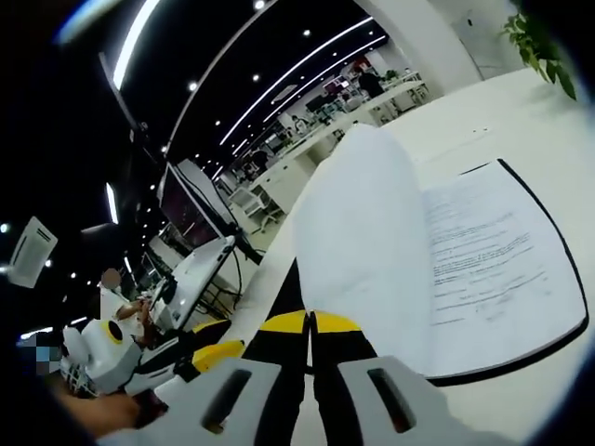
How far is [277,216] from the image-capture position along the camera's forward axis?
130.11 inches

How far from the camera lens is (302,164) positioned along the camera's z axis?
258.7cm

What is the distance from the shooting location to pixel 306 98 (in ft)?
17.645

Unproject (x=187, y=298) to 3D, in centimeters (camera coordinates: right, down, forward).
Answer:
(-27.5, 16.5, 37.7)

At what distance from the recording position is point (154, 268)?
40.31 inches

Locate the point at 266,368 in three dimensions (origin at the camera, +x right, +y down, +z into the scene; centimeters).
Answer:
(-1.3, 4.9, 5.4)

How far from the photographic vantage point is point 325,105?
465.1 centimetres

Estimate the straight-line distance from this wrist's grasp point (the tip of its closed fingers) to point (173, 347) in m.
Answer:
0.165

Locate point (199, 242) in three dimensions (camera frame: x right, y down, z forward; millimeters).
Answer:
(-329, 43, 549)

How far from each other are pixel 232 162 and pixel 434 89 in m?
5.252

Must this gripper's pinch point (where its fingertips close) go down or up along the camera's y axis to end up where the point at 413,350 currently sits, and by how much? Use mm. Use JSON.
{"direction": "down", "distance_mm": 56}

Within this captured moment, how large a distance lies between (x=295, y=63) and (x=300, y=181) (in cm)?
354.3

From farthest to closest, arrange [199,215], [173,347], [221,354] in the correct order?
[199,215] → [173,347] → [221,354]

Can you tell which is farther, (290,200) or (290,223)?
(290,200)

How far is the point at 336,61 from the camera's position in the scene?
14.874 ft

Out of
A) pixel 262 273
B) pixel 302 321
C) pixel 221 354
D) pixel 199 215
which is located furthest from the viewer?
pixel 262 273

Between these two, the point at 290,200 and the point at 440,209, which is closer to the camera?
the point at 440,209

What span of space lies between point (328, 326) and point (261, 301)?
1.177 ft

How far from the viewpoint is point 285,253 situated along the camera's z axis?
51.4cm

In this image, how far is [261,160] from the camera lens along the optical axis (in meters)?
4.666

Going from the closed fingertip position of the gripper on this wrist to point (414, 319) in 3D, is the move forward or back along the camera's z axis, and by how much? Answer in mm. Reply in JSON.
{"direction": "forward", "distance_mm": 39}

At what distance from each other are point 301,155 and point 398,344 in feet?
9.118

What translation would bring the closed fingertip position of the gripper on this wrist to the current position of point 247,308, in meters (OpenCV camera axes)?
(-0.142, 0.130, 0.304)

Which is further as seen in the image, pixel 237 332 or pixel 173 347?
pixel 237 332

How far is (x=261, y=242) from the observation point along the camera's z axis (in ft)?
9.737

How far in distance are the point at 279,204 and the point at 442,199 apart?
275.0cm

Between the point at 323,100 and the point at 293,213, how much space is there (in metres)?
5.212
